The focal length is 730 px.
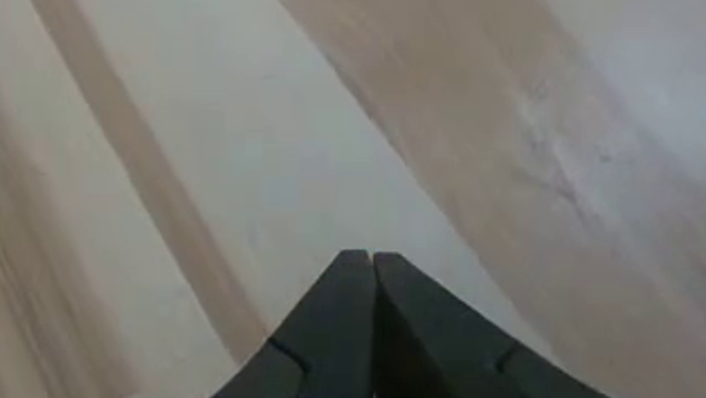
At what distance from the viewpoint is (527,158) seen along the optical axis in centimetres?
12.8

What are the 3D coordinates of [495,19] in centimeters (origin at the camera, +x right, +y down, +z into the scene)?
(2.6, -3.4, 13.6)

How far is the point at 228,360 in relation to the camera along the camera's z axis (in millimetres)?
126

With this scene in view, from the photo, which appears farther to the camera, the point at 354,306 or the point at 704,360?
the point at 704,360

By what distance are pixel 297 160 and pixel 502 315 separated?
4.5cm

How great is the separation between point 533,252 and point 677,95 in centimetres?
3.7

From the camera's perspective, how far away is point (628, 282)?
120 millimetres

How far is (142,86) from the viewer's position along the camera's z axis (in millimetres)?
144

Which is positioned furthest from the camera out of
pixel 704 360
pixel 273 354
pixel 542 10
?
pixel 542 10

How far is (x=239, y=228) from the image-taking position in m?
0.132

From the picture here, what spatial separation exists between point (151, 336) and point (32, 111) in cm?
5.5

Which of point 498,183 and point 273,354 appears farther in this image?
point 498,183

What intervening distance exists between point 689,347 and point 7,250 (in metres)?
0.121

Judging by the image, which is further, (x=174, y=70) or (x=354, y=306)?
(x=174, y=70)

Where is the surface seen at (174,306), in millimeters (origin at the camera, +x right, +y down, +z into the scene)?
(-32, 19, 130)

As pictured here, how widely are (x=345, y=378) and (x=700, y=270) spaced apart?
7.5 cm

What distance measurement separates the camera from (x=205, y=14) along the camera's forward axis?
0.481ft

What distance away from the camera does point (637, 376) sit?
116mm

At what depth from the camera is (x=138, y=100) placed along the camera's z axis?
0.144 metres

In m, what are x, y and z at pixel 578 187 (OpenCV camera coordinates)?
(0.038, -0.002, 0.125)

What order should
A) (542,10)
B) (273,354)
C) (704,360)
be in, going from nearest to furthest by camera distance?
(273,354), (704,360), (542,10)

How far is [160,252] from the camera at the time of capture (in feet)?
0.439
